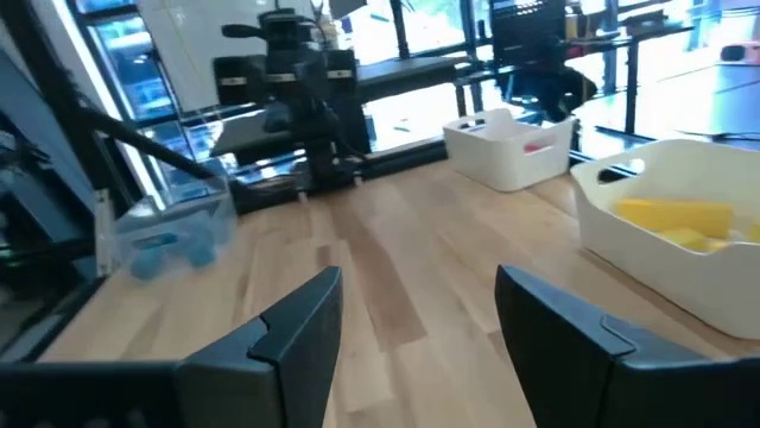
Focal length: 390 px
<question>Report the distance the yellow block at pixel <658, 214> lies ahead of the fingertips along the gripper's heading.</question>
<answer>26.9 cm</answer>
<question>Measure the sideways offset of the yellow block at pixel <658, 214> from the jaws.</question>
<answer>26.4 cm right</answer>
